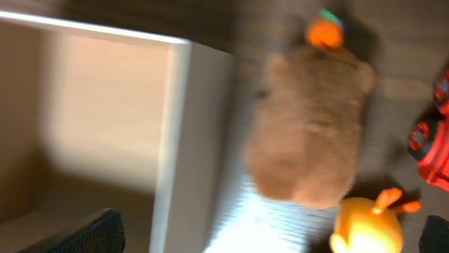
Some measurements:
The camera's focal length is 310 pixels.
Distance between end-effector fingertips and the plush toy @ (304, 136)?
8.7 cm
